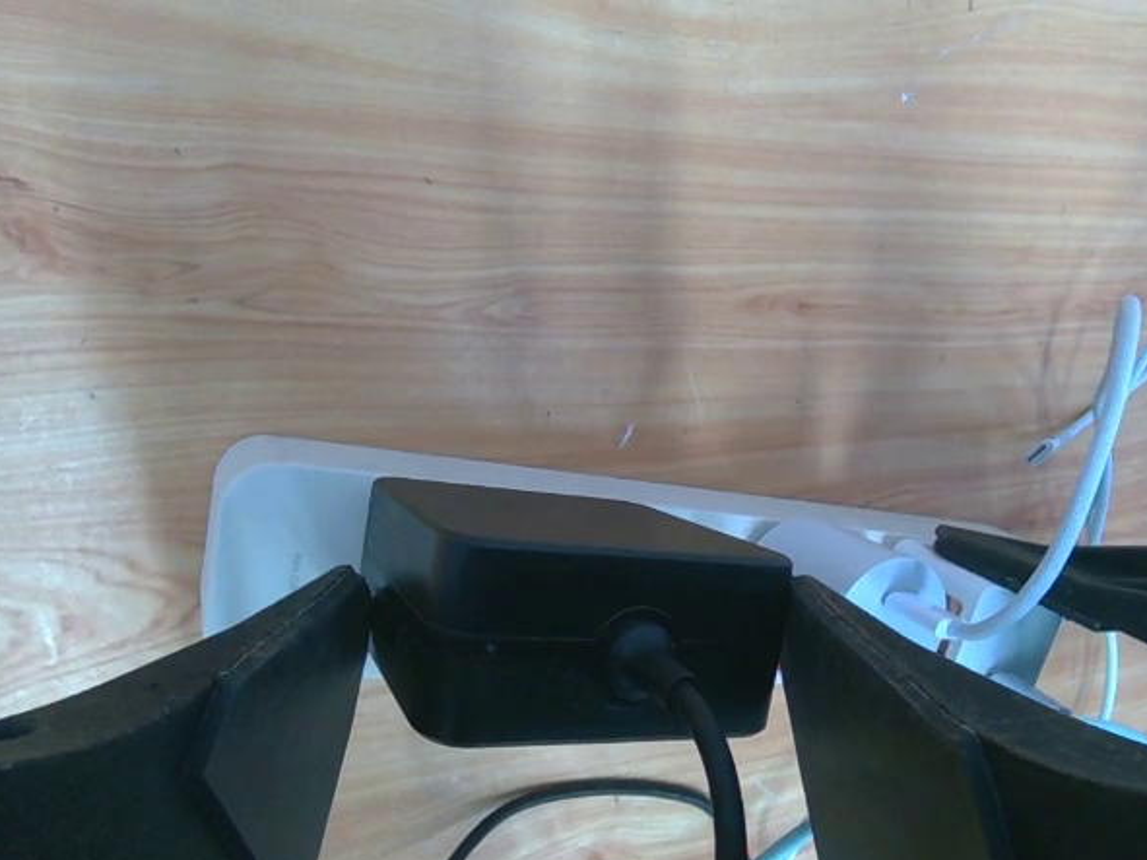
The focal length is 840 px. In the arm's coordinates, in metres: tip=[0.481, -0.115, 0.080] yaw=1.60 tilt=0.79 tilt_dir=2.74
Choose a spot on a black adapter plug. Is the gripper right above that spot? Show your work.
Black adapter plug: at (563, 583)
Where the gripper would land: (573, 578)
Error right in the picture ≈ -0.012 m
Error up in the picture ≈ 0.007 m
Picture right, in the arm's axes = (cos(yaw), sin(yaw)) = (cos(1.60), sin(1.60)) = (-0.029, 1.000)
Picture up, in the arm's axes = (-sin(yaw), cos(yaw)) = (-1.000, -0.029)
Move = error right · picture right + error up · picture up = -0.012 · (-0.029, 1.000) + 0.007 · (-1.000, -0.029) = (-0.007, -0.012) m
Goal = tip + move = (0.481, -0.115) + (-0.007, -0.012) = (0.474, -0.127) m
Distance to move = √((-0.007)² + (-0.012)²) = 0.014 m
Lined up (within 0.02 m)? 0.014 < 0.02, so yes
